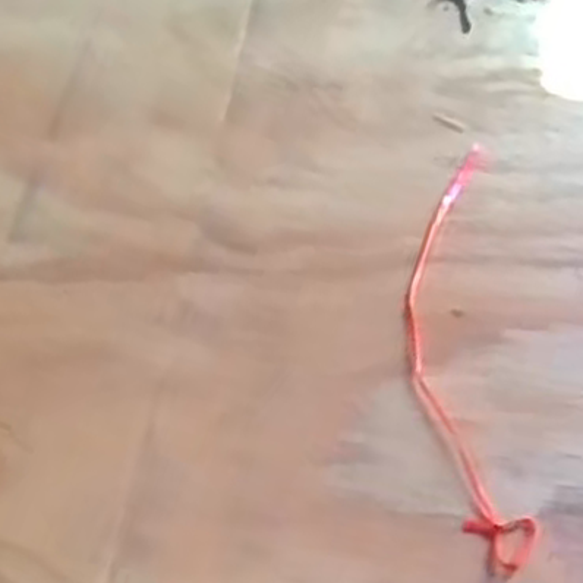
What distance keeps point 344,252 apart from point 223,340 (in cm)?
9.5

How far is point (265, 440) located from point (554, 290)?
18.8cm

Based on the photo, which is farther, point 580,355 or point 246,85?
point 246,85

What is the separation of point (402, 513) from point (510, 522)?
0.05 metres

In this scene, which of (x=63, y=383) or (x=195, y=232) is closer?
(x=63, y=383)

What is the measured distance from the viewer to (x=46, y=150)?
75.5 centimetres

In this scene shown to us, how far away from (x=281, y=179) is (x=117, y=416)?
7.94 inches

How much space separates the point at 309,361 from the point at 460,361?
8.3 cm

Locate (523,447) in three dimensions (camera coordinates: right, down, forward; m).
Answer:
(0.117, 0.079, 0.538)

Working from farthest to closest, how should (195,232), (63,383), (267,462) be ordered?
(195,232), (63,383), (267,462)

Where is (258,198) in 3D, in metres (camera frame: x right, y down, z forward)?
(-0.019, -0.057, 0.700)

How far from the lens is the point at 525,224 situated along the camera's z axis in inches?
25.89

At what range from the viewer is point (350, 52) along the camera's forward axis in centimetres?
80.1

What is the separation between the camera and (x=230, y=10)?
2.789 ft

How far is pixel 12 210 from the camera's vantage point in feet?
2.35

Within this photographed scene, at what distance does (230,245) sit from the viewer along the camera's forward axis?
67.3 centimetres

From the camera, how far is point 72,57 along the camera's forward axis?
2.716ft

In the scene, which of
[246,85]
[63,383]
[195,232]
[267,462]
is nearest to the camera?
[267,462]

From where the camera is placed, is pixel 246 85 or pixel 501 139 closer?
pixel 501 139

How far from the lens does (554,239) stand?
645 mm

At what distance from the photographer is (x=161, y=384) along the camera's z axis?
596 millimetres

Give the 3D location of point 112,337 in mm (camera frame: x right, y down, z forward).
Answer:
(-99, 27, 633)

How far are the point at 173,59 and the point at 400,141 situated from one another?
19.0cm
